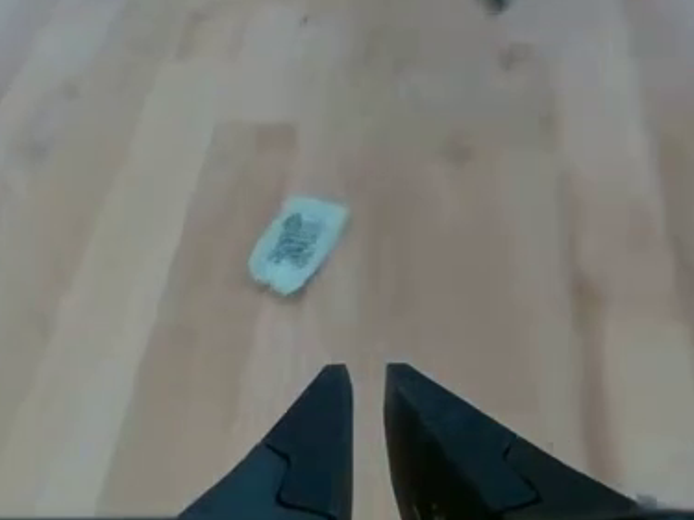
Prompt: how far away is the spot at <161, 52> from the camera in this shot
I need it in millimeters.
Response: 374 millimeters

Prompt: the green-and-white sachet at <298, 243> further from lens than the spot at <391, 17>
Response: No

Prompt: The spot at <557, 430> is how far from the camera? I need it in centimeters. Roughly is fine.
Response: 24 centimeters

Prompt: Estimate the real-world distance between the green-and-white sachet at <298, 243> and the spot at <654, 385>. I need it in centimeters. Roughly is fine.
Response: 16 centimeters

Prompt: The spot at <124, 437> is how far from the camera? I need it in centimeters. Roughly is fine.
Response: 24 centimeters

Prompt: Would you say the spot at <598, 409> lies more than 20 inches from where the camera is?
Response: No

